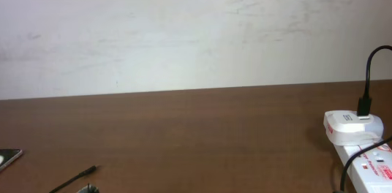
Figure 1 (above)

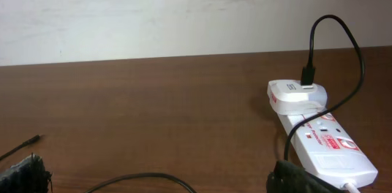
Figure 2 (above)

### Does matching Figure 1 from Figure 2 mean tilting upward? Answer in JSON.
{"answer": "yes"}

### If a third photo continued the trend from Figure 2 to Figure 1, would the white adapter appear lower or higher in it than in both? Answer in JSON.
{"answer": "lower"}

